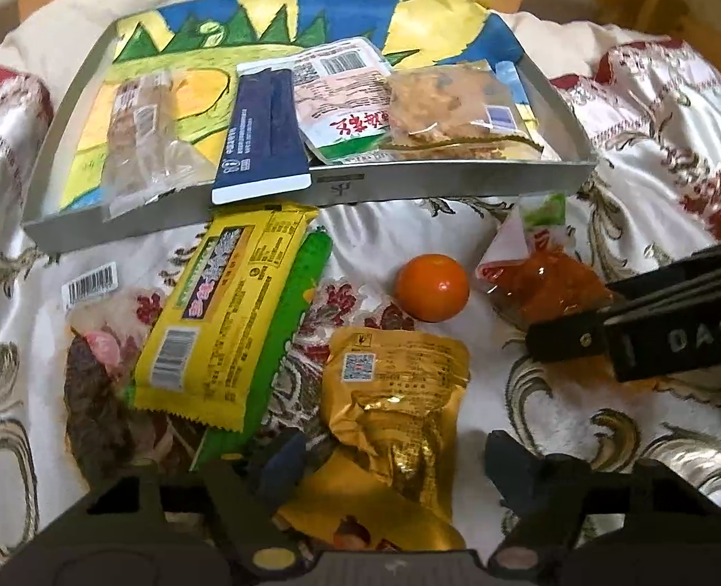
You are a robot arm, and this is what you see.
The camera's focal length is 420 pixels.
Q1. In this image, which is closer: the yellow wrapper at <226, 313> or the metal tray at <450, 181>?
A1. That would be the yellow wrapper.

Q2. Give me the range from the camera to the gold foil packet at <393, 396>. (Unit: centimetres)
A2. 16.3 centimetres from the camera.

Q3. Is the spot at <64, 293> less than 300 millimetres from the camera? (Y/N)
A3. Y

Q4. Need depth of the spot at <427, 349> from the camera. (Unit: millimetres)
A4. About 179 millimetres from the camera.

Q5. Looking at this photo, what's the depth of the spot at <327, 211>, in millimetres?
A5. Roughly 227 millimetres.

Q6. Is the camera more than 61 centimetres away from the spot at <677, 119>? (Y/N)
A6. N

